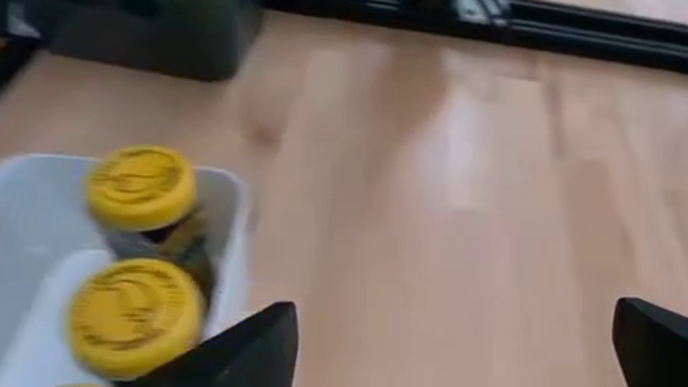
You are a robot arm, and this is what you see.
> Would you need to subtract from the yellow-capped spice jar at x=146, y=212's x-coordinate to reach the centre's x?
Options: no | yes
no
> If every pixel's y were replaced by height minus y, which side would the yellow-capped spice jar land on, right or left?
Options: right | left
left
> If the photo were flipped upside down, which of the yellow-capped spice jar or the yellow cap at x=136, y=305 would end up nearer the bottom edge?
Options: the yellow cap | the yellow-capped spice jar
the yellow-capped spice jar
